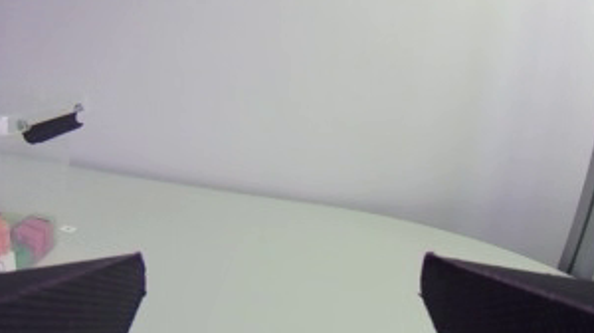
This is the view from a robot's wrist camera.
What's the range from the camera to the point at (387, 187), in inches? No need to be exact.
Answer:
33 inches
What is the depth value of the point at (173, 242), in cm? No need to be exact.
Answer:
56 centimeters
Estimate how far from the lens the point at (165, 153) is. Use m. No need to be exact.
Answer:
0.80 meters
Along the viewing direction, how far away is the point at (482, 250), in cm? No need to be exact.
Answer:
69 centimeters
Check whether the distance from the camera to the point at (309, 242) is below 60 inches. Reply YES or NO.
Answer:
YES
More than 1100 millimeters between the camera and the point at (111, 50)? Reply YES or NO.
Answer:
NO
